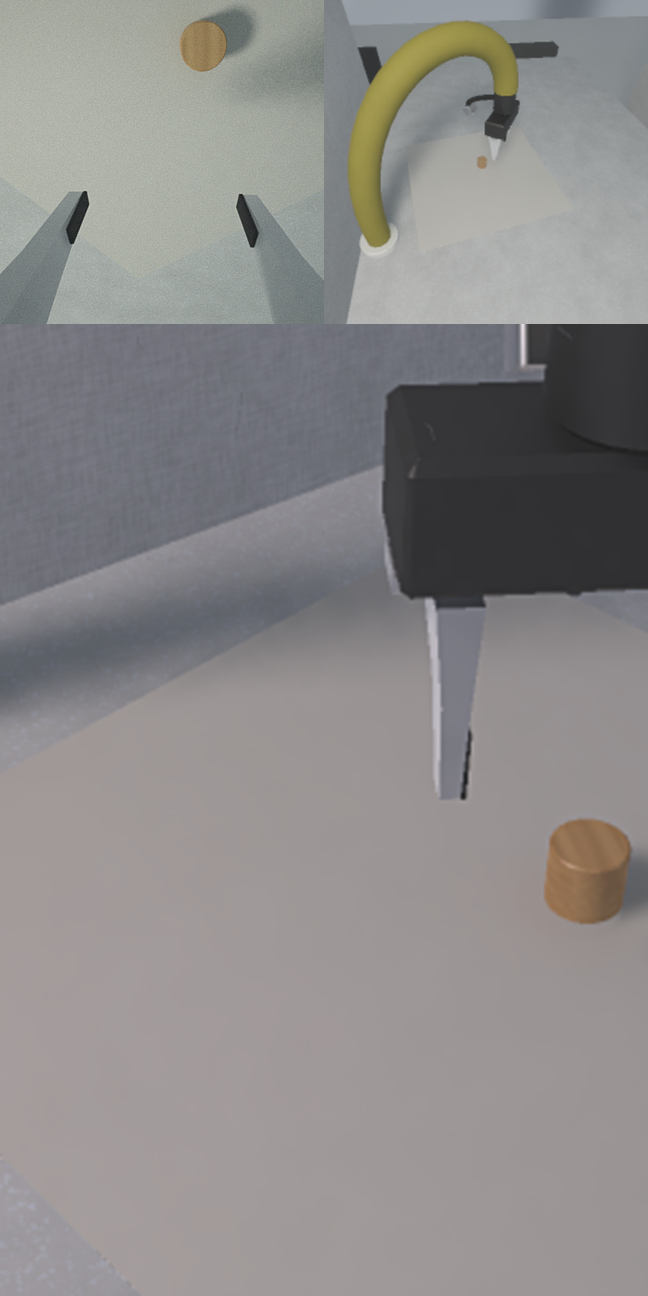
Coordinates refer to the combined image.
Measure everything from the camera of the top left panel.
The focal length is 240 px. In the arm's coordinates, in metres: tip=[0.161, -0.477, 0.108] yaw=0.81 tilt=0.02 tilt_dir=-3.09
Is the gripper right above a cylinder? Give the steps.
Cylinder: at (203, 45)
Going straight down, the gripper lands at: (166, 119)
Error right in the picture: about 0.024 m
Error up in the picture: about 0.066 m
Picture right, in the arm's axes = (cos(yaw), sin(yaw)) = (cos(0.81), sin(0.81)) = (0.689, 0.724)
Picture up, in the arm's axes = (-sin(yaw), cos(yaw)) = (-0.724, 0.689)
Move = error right * picture right + error up * picture up = 0.024 * (0.689, 0.724) + 0.066 * (-0.724, 0.689) = (-0.031, 0.063) m
Goal = tip + move = (0.161, -0.477) + (-0.031, 0.063) = (0.130, -0.414) m
Distance to move = sqrt((-0.031)^2 + 0.063^2) = 0.070 m
Lined up (within 0.02 m)? 0.070 >= 0.02, so no
